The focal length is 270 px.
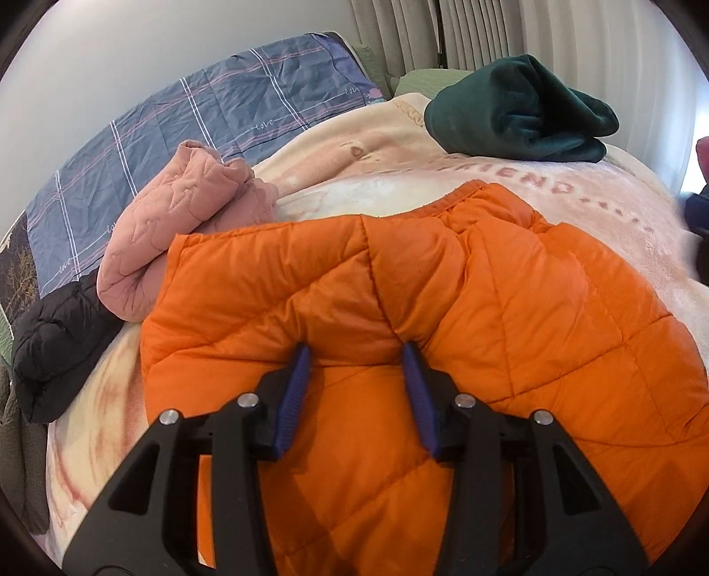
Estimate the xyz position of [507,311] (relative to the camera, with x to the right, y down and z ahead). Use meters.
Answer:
(0.057, 0.011, 0.093)

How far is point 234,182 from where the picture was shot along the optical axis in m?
0.229

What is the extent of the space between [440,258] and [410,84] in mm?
1100

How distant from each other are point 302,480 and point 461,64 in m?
1.222

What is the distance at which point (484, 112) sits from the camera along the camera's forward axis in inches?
10.03

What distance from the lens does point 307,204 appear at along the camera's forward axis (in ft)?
0.971

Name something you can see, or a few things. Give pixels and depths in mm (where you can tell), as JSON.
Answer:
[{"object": "folded pink quilted garment", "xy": [177, 222], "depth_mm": 210}, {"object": "black jacket", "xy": [52, 346]}, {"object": "blue checked pillow", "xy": [199, 133], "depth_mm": 689}, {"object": "folded dark green garment", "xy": [518, 111], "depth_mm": 232}, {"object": "orange quilted puffer jacket", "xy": [443, 310], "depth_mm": 107}]

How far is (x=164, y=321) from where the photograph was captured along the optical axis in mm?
99

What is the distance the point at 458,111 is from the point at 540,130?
119mm

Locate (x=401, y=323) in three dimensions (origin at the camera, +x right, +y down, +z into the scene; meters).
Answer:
(0.018, 0.016, 0.110)

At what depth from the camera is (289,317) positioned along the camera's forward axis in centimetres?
10.8

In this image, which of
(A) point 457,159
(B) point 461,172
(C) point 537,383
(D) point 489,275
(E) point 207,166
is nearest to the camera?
(C) point 537,383

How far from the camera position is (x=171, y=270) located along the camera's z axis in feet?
0.345

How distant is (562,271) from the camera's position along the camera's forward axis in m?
0.092

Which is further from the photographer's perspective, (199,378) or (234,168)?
(234,168)

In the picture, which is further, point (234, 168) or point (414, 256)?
point (234, 168)

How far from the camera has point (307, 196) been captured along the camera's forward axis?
0.330m

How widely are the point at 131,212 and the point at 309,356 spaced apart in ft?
0.844
